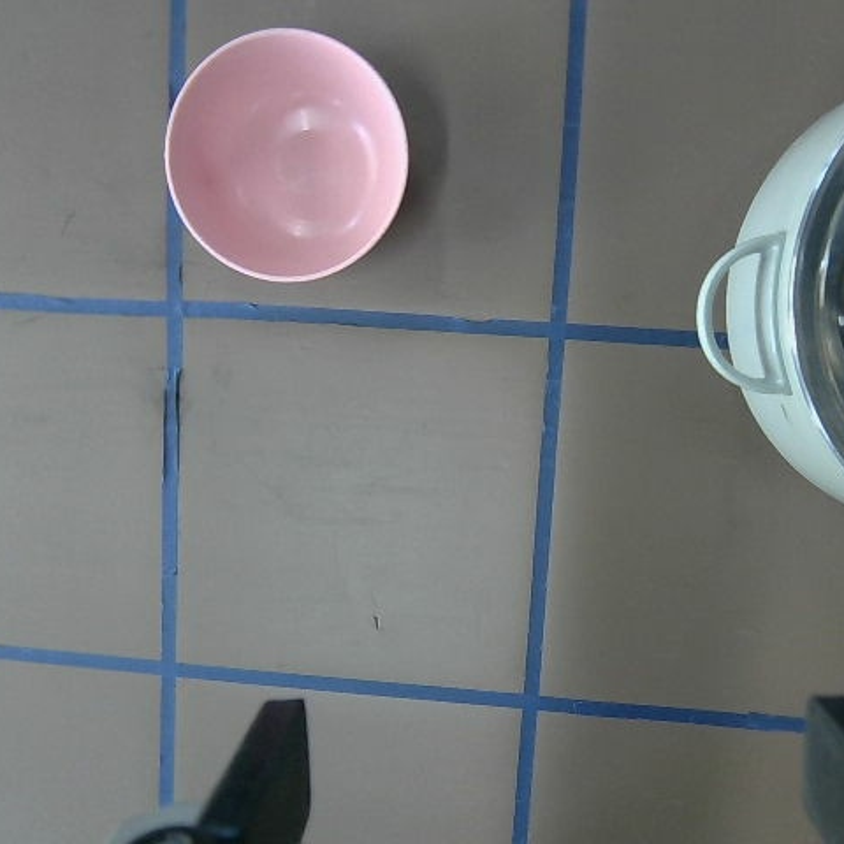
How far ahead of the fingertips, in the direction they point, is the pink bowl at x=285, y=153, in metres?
Something like 0.347m.
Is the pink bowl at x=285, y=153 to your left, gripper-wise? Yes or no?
Yes.
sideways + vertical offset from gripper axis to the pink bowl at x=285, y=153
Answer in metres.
Go 0.134m to the left and 0.184m up.
